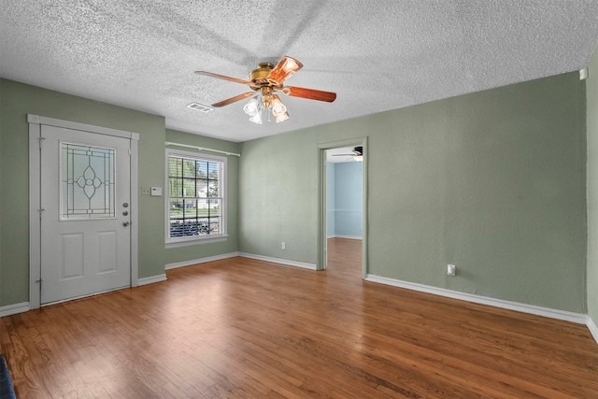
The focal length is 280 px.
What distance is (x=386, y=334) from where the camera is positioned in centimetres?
253

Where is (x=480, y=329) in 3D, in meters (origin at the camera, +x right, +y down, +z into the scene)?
(1.72, 1.23, 2.61)

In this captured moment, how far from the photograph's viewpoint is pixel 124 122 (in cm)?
394

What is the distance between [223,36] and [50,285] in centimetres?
349

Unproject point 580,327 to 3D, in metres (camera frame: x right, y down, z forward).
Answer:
(2.70, 1.23, 2.64)

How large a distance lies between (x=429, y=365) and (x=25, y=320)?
12.7 ft

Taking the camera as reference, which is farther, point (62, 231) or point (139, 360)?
point (62, 231)

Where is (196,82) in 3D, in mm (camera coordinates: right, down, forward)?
(-1145, -1307, 3084)

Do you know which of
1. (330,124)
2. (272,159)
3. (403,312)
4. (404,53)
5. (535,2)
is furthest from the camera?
(272,159)

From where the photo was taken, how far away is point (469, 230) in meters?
3.38

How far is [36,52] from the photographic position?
8.08 feet

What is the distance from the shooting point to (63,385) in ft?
6.03

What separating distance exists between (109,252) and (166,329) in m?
1.83

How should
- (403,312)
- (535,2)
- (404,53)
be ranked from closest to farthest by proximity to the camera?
1. (535,2)
2. (404,53)
3. (403,312)

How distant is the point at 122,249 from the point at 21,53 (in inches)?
97.6

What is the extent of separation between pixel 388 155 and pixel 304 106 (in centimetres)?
143

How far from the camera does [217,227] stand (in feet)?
19.5

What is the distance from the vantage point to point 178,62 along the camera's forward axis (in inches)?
104

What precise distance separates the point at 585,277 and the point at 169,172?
19.5 feet

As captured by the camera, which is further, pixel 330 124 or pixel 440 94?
pixel 330 124

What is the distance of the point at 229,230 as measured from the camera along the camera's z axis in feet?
19.8

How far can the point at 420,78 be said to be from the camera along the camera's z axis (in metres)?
2.98

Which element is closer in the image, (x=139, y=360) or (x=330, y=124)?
(x=139, y=360)
